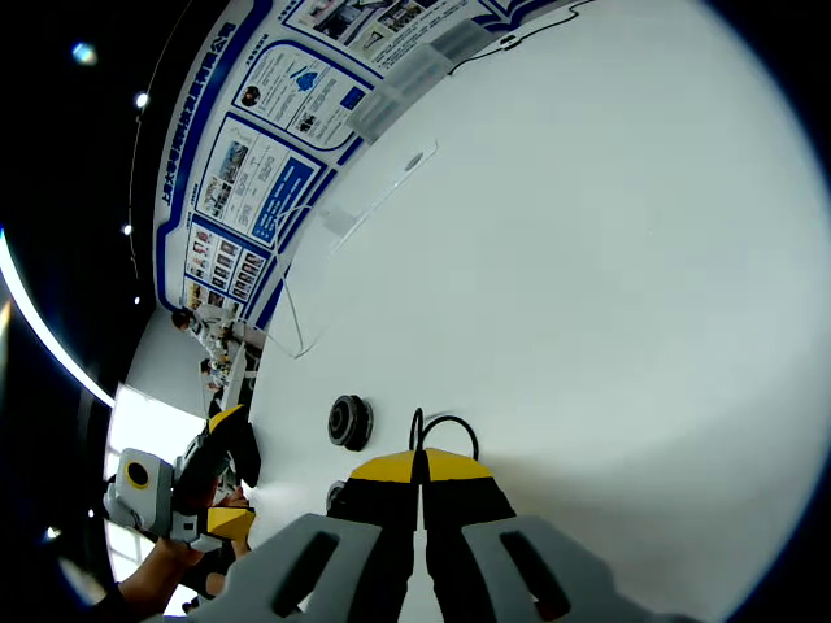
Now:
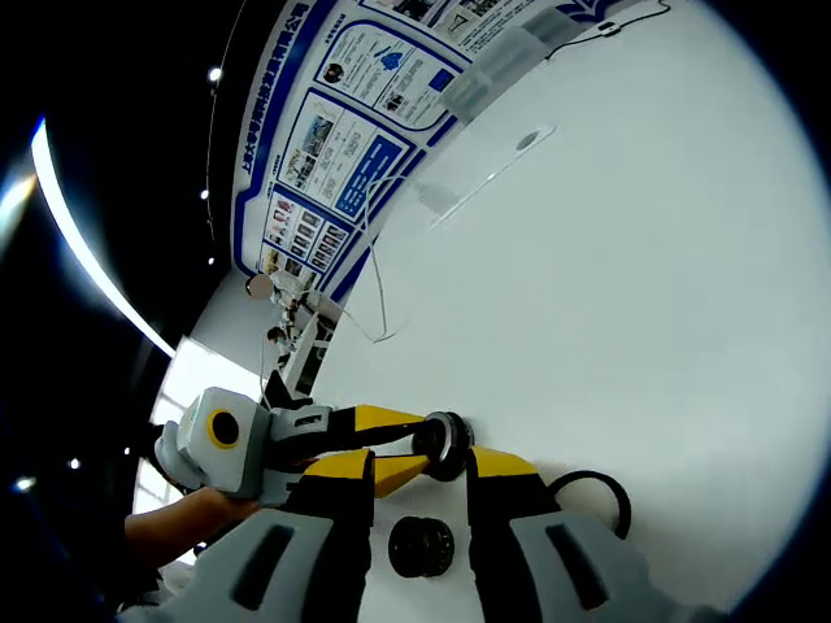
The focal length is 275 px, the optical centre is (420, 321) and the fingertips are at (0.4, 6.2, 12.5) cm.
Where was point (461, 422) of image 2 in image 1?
[361, 403]
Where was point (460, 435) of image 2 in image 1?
[358, 413]
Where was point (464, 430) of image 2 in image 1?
[363, 409]
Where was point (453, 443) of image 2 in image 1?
[354, 419]
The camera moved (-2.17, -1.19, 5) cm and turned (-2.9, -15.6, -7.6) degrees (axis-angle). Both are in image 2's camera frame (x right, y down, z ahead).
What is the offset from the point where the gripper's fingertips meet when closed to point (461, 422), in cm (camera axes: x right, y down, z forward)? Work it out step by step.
In image 1: (361, 403)
Lens distortion: small
With the camera's turn undone = (361, 403) rotated by (2.9, 15.6, 7.6) degrees = (428, 383)
Parallax in y = 383 - 422 = -39 px
Pixels from centre = 383 - 321 = 62 px
Depth = (focal length × move down - pixels from centre × move ahead) / parallax = (275 × (-1.19) - 62 × 5) / (-39) = (-327.25 - 310) / (-39) = -637.25 / (-39) = 16.3 cm
Right of the camera ≈ 2.6 cm
Down from the camera ≈ 6.4 cm
Offset = (right, down, depth) - fingertips = (2.6, 6.4, 16.3) - (0.4, 6.2, 12.5) = (2.2, 0.2, 3.8) cm
Between the fingers? no
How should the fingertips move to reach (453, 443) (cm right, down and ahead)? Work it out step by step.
In image 1: (354, 419)
Lens distortion: small
With the camera's turn undone = (354, 419) rotated by (2.9, 15.6, 7.6) degrees = (420, 396)
Parallax in y = 396 - 443 = -47 px
Pixels from centre = 396 - 321 = 75 px
Depth = (focal length × move down - pixels from centre × move ahead) / parallax = (275 × (-1.19) - 75 × 5) / (-47) = (-327.25 - 375) / (-47) = -702.25 / (-47) = 14.9 cm
Right of the camera ≈ 1.9 cm
Down from the camera ≈ 7.1 cm
Offset = (right, down, depth) - fingertips = (1.9, 7.1, 14.9) - (0.4, 6.2, 12.5) = (1.5, 0.9, 2.4) cm
Between the fingers? no
